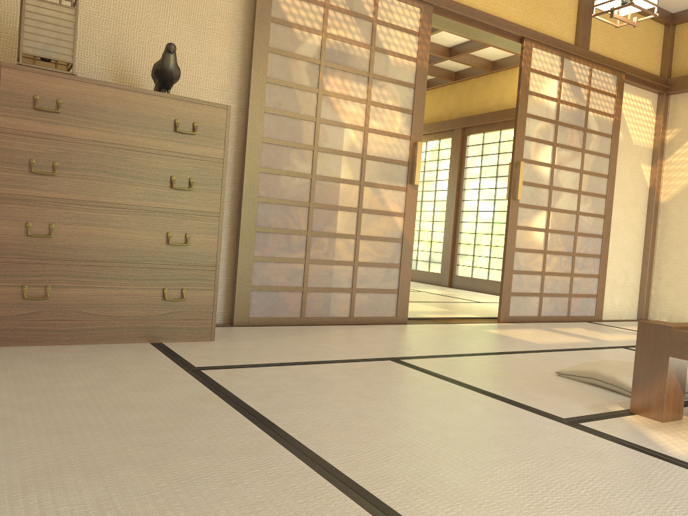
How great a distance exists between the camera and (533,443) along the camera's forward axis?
180cm

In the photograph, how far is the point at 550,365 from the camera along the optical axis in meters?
3.09

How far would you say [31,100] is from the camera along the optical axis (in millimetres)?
2524

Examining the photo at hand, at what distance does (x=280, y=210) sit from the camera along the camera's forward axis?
3.70 metres

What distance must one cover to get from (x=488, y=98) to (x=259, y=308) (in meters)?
5.48

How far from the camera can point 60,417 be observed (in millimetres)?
1701

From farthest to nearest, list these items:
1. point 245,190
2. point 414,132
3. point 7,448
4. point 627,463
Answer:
1. point 414,132
2. point 245,190
3. point 627,463
4. point 7,448

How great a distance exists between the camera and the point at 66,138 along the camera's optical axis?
2.60 meters

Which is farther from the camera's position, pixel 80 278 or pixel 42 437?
pixel 80 278

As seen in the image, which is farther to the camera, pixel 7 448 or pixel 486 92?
pixel 486 92

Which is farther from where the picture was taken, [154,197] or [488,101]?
[488,101]

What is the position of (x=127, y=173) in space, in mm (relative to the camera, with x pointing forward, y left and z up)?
(2745, 998, 389)

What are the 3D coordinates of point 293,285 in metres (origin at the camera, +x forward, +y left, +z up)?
(3.79, 0.32, -0.18)

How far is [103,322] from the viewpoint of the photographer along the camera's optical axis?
108 inches

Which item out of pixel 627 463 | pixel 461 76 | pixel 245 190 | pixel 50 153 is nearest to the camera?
pixel 627 463

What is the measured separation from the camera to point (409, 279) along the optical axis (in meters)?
4.26

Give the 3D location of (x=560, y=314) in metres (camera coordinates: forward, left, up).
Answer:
(5.16, -1.87, -0.49)

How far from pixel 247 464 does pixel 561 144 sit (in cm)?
435

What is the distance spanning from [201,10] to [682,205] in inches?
187

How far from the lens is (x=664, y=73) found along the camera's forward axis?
581 centimetres

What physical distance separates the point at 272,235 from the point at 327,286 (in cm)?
52

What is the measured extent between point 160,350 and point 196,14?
1970 mm

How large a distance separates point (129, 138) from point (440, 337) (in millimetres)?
2142
